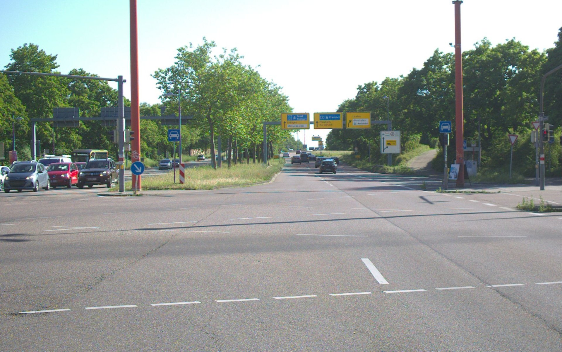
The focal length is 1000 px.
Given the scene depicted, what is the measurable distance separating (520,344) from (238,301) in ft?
12.0

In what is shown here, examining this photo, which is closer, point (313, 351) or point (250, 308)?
point (313, 351)

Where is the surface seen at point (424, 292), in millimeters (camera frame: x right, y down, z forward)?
(1733, 1411, 11934)

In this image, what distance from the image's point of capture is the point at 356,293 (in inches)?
465

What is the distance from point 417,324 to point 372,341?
1059 millimetres

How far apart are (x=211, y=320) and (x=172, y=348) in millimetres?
1423

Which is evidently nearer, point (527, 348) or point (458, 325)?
point (527, 348)

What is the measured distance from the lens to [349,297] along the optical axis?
1150cm

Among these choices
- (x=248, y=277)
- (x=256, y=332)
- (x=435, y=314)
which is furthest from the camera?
(x=248, y=277)

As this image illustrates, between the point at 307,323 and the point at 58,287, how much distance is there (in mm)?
3955

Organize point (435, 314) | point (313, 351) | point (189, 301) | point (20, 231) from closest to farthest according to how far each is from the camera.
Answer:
point (313, 351), point (435, 314), point (189, 301), point (20, 231)

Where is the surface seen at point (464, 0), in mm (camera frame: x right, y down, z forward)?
(10090, -9274, 54584)

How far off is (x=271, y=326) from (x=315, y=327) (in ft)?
1.48

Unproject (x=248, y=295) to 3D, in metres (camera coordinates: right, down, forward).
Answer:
(-0.36, 1.42, 11.68)

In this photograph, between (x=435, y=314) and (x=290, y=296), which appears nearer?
(x=435, y=314)

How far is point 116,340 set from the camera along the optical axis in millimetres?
8827

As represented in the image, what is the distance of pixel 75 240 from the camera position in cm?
1903

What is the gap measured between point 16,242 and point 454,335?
37.3ft

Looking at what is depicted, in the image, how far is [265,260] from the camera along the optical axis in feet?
50.5

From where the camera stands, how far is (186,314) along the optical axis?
10.1 metres

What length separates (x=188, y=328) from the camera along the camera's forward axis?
9.40 meters

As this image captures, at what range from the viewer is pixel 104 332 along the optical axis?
9.20 meters

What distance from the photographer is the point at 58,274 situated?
13519 mm
